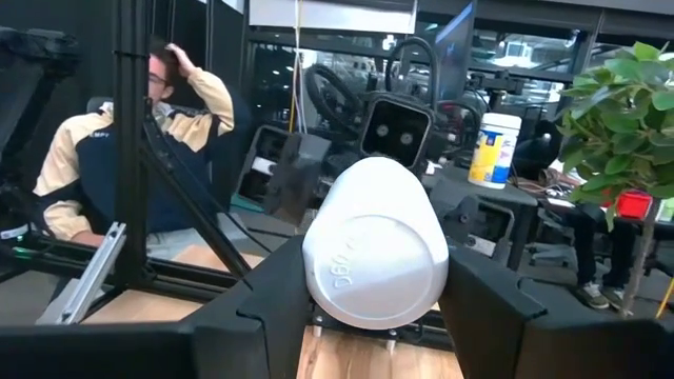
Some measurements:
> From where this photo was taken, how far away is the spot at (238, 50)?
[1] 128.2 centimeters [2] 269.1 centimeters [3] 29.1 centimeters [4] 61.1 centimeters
2
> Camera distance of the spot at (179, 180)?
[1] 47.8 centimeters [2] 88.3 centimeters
1
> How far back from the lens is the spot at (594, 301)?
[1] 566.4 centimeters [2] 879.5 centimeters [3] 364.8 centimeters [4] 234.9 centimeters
4
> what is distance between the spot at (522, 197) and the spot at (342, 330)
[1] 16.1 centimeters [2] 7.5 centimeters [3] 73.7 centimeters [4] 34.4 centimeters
3
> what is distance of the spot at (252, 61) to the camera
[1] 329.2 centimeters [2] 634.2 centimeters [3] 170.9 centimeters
1
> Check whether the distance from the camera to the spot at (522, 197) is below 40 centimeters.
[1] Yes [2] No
2
